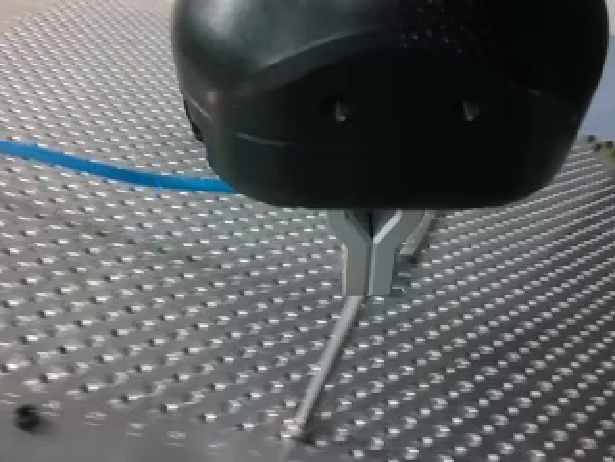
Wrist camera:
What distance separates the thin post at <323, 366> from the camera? 28.0 cm
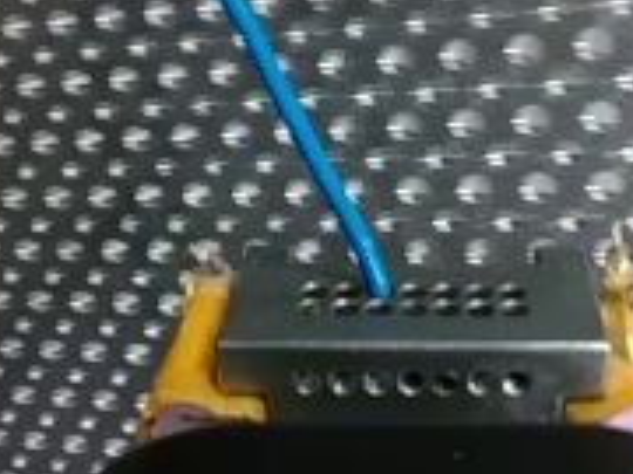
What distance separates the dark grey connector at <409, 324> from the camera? 11.8 cm
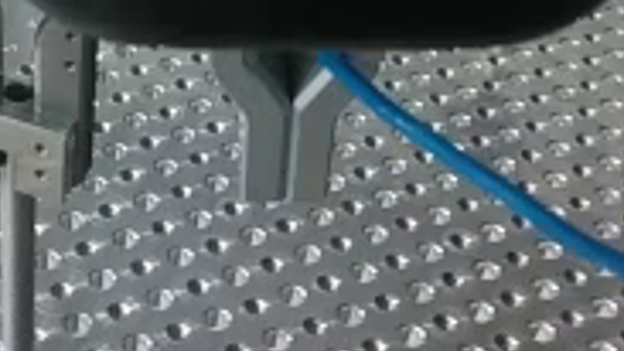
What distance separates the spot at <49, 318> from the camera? 32.1 cm
